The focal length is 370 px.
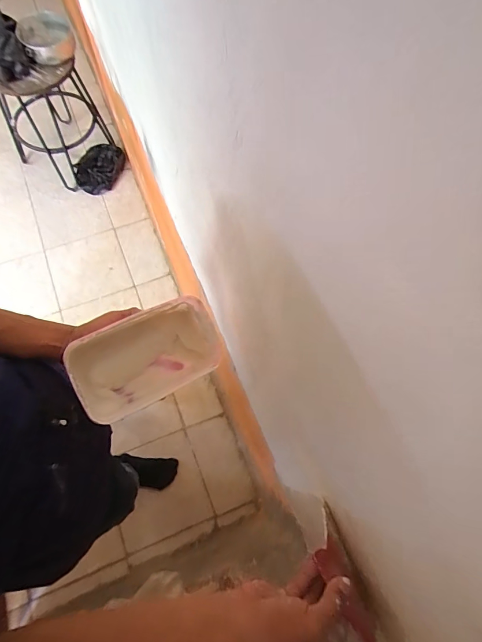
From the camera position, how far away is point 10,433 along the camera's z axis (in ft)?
1.445

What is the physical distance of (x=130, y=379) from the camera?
51.7 centimetres

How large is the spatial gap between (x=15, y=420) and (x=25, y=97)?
1.382 meters

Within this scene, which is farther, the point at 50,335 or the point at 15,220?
the point at 15,220

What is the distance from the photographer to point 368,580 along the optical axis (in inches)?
15.03

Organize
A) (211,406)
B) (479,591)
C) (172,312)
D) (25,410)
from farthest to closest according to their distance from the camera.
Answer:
(211,406), (172,312), (25,410), (479,591)

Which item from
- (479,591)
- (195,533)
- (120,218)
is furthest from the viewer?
(120,218)

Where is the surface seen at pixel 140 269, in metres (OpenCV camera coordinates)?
(-0.434, -0.220, 1.571)

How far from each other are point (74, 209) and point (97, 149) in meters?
0.303

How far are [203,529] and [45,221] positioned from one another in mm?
1507

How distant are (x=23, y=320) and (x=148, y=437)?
0.958 metres

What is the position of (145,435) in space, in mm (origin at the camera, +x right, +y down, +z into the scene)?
(-351, 419, 1338)

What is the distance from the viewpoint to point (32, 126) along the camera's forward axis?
4.865 feet

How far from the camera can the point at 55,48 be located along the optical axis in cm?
129.0

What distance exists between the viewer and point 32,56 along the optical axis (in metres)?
1.269

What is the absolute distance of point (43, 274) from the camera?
150.9cm

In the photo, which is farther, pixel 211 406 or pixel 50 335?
pixel 211 406

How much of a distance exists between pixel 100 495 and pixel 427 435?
15.08 inches

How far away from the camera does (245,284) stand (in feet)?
1.423

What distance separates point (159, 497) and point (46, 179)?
59.05 inches

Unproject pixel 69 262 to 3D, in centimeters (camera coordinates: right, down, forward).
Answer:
(-73.6, -24.7, 155.9)

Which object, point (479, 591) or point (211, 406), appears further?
point (211, 406)

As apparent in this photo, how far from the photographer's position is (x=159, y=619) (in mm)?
330
